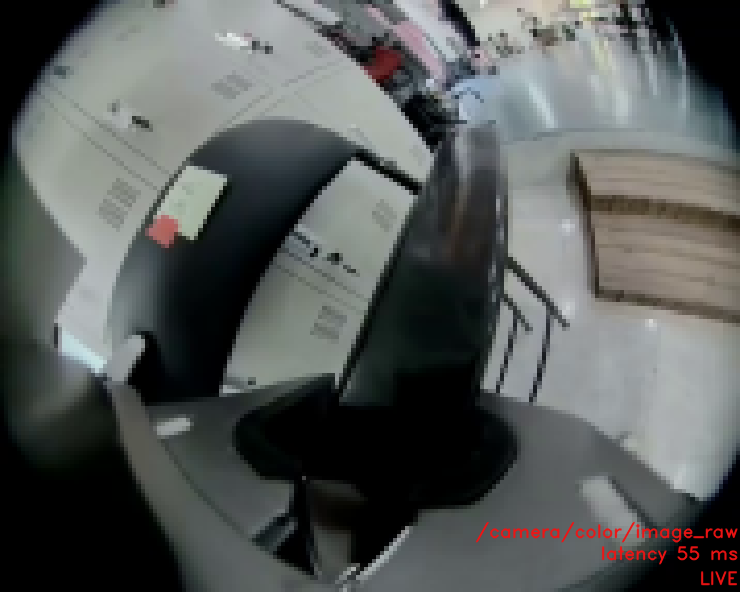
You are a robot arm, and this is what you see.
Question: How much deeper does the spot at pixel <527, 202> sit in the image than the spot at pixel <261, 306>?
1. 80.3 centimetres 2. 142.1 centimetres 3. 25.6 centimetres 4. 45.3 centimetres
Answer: 4.

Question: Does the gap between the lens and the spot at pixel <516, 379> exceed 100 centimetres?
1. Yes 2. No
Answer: 2.

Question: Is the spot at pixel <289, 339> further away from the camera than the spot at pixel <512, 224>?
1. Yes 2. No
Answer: 2.

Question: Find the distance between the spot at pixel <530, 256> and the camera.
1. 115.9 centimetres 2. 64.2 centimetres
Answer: 2.

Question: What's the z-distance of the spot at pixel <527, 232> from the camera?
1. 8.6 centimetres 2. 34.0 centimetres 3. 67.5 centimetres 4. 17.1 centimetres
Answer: 3.

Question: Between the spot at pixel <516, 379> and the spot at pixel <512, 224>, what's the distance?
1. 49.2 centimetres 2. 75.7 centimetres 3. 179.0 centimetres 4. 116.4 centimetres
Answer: 2.

